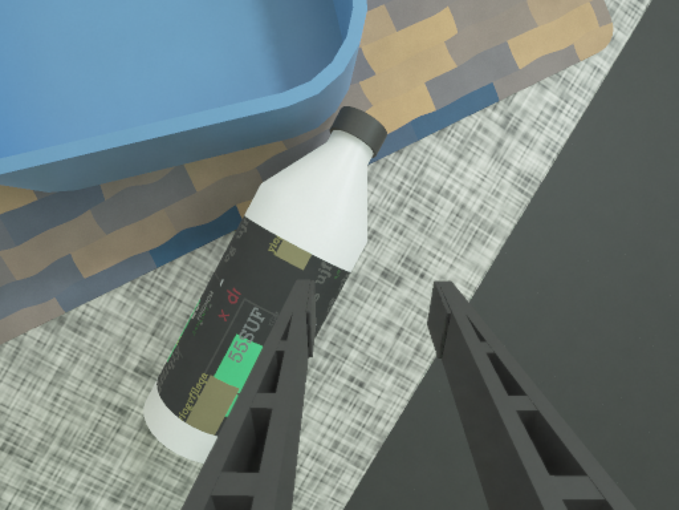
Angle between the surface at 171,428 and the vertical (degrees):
70
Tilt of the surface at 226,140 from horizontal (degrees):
90
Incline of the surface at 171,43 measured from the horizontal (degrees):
0
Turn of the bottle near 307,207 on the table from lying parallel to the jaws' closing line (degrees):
62
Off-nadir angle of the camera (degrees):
6
